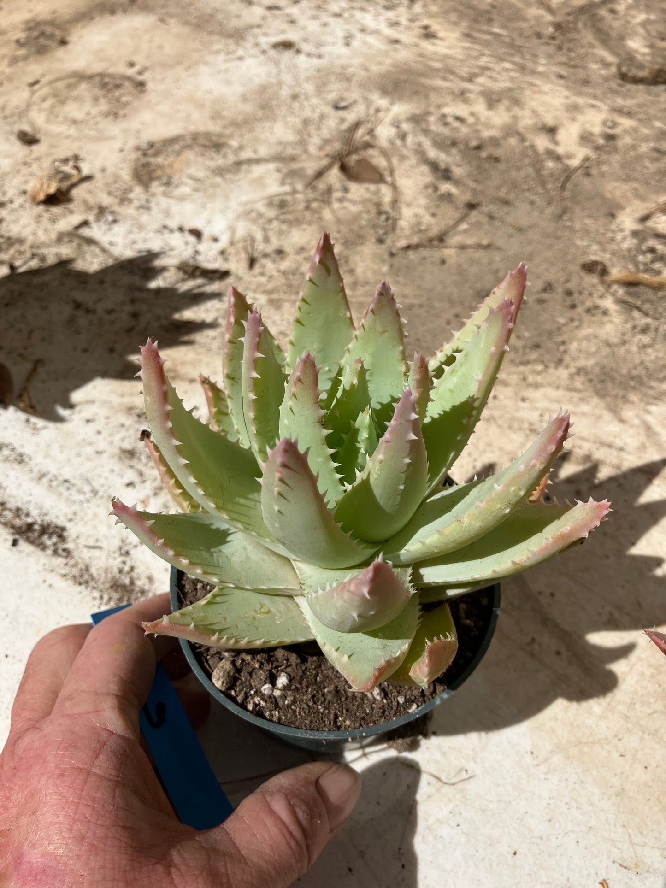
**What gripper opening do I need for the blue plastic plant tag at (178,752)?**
Somewhere near 16 mm.

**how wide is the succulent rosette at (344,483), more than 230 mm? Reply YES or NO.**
NO.

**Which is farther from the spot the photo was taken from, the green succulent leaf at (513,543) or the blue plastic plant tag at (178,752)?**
The blue plastic plant tag lies farther out.

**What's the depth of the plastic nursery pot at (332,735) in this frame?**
About 272 mm.

